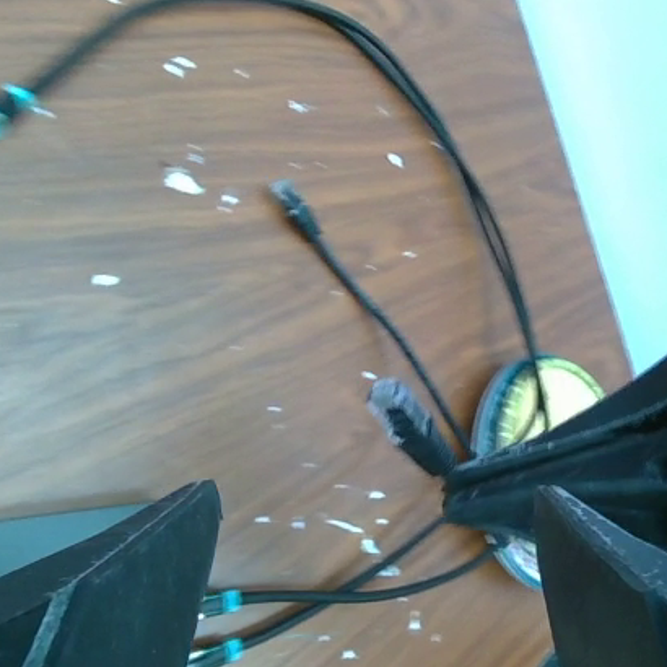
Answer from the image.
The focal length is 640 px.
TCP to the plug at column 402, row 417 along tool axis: 4.6 cm
